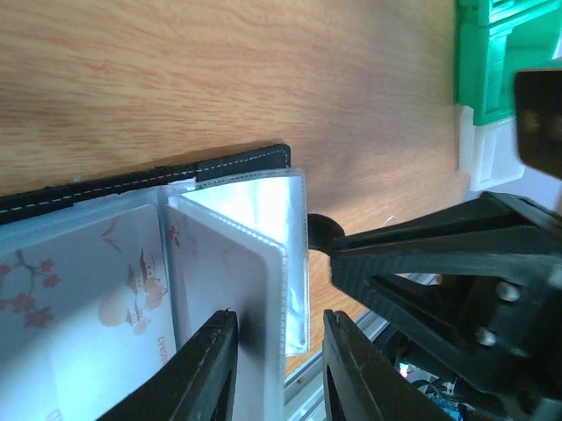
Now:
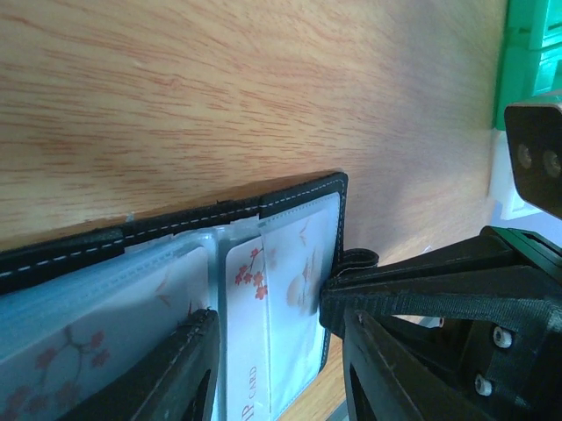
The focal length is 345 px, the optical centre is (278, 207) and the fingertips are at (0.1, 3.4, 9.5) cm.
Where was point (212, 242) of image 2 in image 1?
[152, 199]
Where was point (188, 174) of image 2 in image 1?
[127, 144]
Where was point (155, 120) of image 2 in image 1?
[92, 99]
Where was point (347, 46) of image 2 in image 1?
[275, 30]
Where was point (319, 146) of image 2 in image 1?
[255, 120]
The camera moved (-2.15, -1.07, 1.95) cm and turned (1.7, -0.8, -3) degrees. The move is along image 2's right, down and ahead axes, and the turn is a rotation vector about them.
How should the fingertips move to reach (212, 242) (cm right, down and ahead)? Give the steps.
In image 1: (152, 199)
Lens distortion: small
Without the rotation = (152, 199) rotated by (-1.7, 0.8, 3) degrees = (158, 203)
Shift in x = 158 - 212 = -54 px
Pixels from centre = 158 - 278 = -120 px
Depth = (focal length × move right - pixels from centre × move ahead) / shift = (345 × (-2.15) - (-120) × 1.95) / (-54) = (-741.75 - (-234)) / (-54) = -507.75 / (-54) = 9.4 cm
Right of the camera = (x - centre x) × depth / focal length = (212 - 278) × 9.4 / 345 = -1.8 cm
Down from the camera = (y - centre y) × depth / focal length = (242 - 207) × 9.4 / 345 = 1.0 cm
Offset = (right, down, depth) - fingertips = (-1.8, 1.0, 9.4) - (0.1, 3.4, 9.5) = (-1.9, -2.4, -0.1) cm
Would closing now pinch that exact spot? no
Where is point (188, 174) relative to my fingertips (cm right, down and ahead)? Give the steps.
In image 1: (127, 144)
Lens distortion: small
Without the rotation = (127, 144) rotated by (-1.7, 0.8, 3) degrees = (137, 147)
Shift in x = 137 - 188 = -51 px
Pixels from centre = 137 - 278 = -141 px
Depth = (focal length × move right - pixels from centre × move ahead) / shift = (345 × (-2.15) - (-141) × 1.95) / (-51) = (-741.75 - (-274.95)) / (-51) = -466.8 / (-51) = 9.2 cm
Right of the camera = (x - centre x) × depth / focal length = (188 - 278) × 9.2 / 345 = -2.4 cm
Down from the camera = (y - centre y) × depth / focal length = (174 - 207) × 9.2 / 345 = -0.9 cm
Offset = (right, down, depth) - fingertips = (-2.4, -0.9, 9.2) - (0.1, 3.4, 9.5) = (-2.5, -4.3, -0.3) cm
Would closing now pinch that exact spot? no
